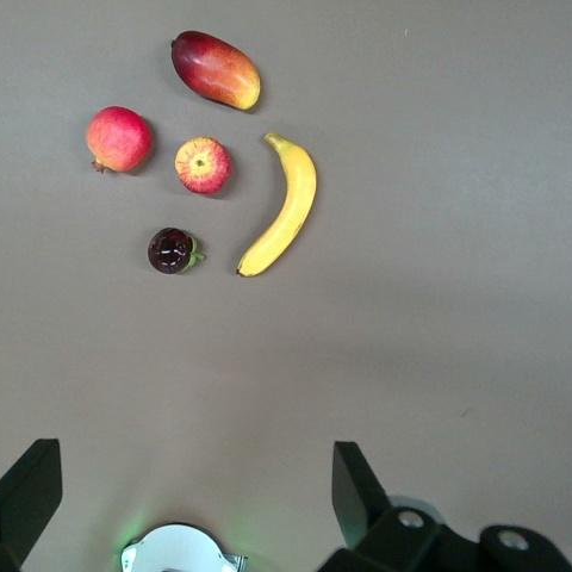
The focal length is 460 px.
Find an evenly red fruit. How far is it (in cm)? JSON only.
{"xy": [119, 140], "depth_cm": 56.6}
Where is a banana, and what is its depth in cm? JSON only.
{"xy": [271, 244], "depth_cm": 60.9}
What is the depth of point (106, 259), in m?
0.663
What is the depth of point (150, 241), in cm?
61.8
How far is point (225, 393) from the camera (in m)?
0.692
